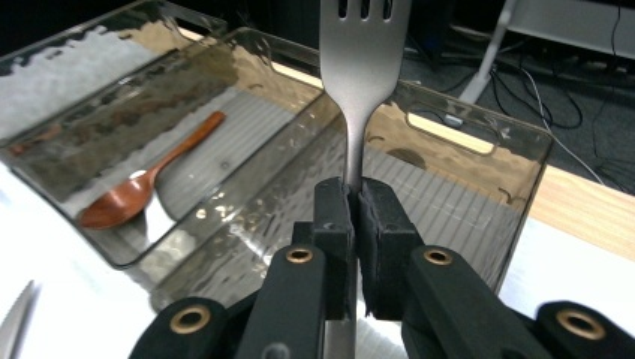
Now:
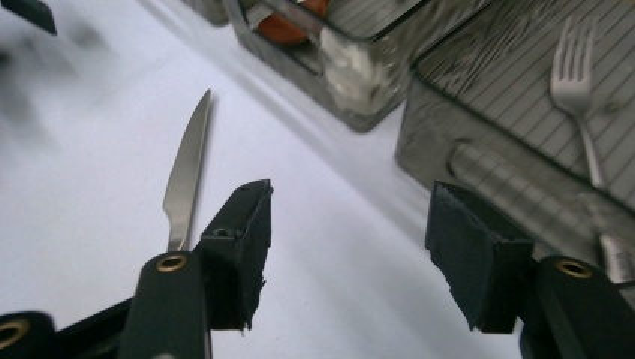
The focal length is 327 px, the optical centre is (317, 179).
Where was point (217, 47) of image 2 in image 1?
[52, 229]
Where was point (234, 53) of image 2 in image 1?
[68, 236]
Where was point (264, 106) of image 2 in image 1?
[86, 293]
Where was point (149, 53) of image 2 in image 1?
out of view
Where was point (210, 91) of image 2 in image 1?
[33, 283]
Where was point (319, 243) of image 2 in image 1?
out of view
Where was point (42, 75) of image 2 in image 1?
out of view
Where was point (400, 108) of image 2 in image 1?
hidden
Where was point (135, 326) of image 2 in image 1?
on the gripper
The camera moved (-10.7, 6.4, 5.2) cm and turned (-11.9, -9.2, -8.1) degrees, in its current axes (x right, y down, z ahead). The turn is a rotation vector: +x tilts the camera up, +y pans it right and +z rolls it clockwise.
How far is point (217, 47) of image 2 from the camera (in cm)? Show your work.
Match in image 1: (52, 229)
Lens distortion: small
Corrected for the turn = (52, 229) rotated by (11.9, 9.2, 8.1) degrees = (130, 129)
Shift in x = 130 - 217 = -87 px
Pixels from centre = 130 - 317 = -187 px
Depth = (focal length * move right - pixels from centre * move ahead) / shift = (327 * (-10.7) - (-187) * 5.2) / (-87) = (-3498.9 - (-972.4)) / (-87) = -2526.5 / (-87) = 29.0 cm
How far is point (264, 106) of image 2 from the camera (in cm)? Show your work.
Match in image 1: (86, 293)
Lens distortion: small
Corrected for the turn = (86, 293) rotated by (11.9, 9.2, 8.1) degrees = (157, 189)
Shift in x = 157 - 264 = -107 px
Pixels from centre = 157 - 317 = -160 px
Depth = (focal length * move right - pixels from centre * move ahead) / shift = (327 * (-10.7) - (-160) * 5.2) / (-107) = (-3498.9 - (-832)) / (-107) = -2666.9 / (-107) = 24.9 cm
